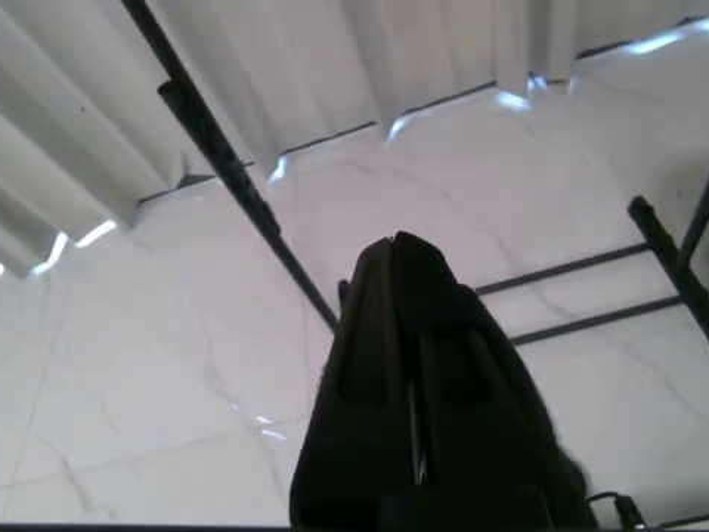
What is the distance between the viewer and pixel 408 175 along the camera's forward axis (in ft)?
4.63

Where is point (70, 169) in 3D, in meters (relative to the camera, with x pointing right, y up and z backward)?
(-0.868, 0.296, -1.460)

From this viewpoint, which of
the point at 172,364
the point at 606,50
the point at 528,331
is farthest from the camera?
the point at 606,50

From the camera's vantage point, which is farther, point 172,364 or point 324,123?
point 324,123

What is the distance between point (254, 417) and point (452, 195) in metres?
0.77

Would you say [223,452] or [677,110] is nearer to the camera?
[223,452]

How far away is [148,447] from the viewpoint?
113.5cm

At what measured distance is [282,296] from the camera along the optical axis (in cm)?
128.5

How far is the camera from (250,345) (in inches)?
48.14

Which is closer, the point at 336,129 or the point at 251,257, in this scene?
the point at 251,257

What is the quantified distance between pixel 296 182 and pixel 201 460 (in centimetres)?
85.3

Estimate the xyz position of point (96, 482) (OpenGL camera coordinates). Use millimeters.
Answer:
(-603, -508, -1113)

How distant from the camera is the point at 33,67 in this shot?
128.9cm

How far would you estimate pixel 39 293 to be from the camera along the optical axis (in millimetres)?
1572

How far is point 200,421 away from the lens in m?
1.14

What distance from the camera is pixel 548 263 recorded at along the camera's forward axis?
111.8 centimetres

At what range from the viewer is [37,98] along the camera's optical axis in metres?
1.36

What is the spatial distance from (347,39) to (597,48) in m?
0.78

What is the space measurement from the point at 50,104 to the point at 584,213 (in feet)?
4.89

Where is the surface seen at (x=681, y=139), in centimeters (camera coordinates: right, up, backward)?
(83.3, 32.1, -121.0)

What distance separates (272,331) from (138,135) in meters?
0.81

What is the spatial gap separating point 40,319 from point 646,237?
1717mm

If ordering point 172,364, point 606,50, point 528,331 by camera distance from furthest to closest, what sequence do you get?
point 606,50, point 172,364, point 528,331
